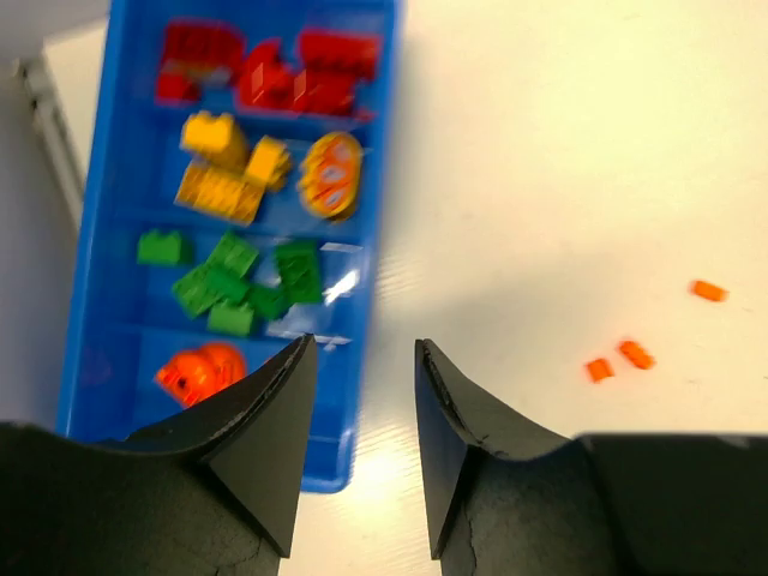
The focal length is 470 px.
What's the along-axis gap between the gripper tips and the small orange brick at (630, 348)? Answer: 13.0 centimeters or so.
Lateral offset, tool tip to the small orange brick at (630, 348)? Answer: Maybe 20.9 centimeters to the right.
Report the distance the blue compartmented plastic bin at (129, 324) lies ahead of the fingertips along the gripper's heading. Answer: 12.8 centimeters along the approach axis.
